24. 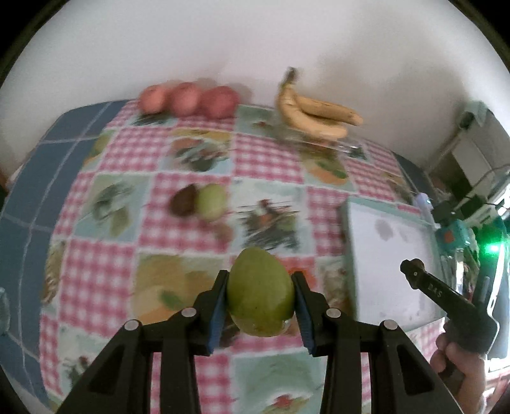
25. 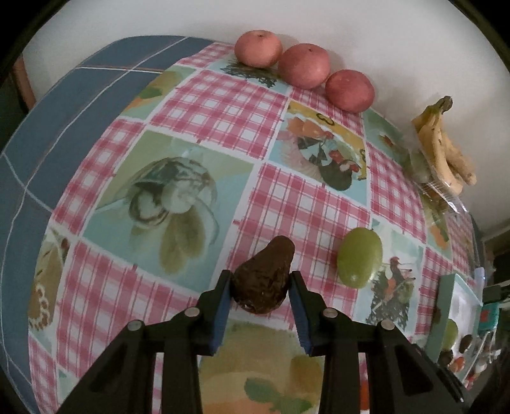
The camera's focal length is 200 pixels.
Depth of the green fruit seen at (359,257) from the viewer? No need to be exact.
13 cm
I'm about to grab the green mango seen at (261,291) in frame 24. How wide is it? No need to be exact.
3 cm
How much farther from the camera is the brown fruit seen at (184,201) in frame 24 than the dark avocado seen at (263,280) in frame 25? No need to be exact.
14 cm
